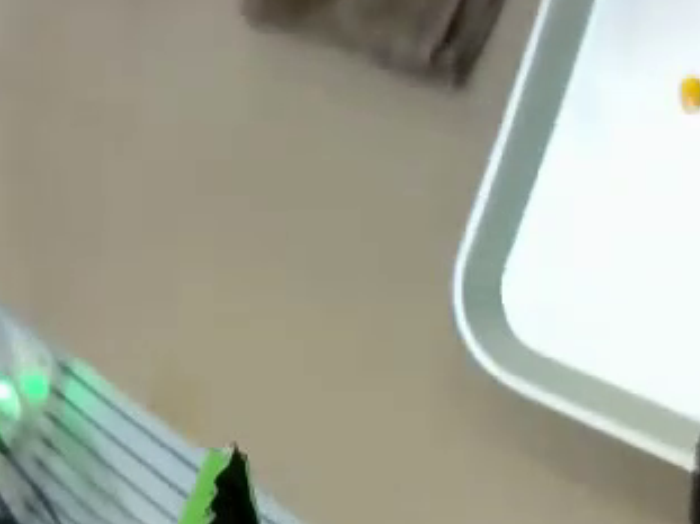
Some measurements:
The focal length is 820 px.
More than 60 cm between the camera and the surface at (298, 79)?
No
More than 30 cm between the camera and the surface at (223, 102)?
Yes
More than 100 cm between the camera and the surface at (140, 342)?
No
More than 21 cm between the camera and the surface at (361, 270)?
Yes
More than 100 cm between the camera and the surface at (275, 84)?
No
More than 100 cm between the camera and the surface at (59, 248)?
No
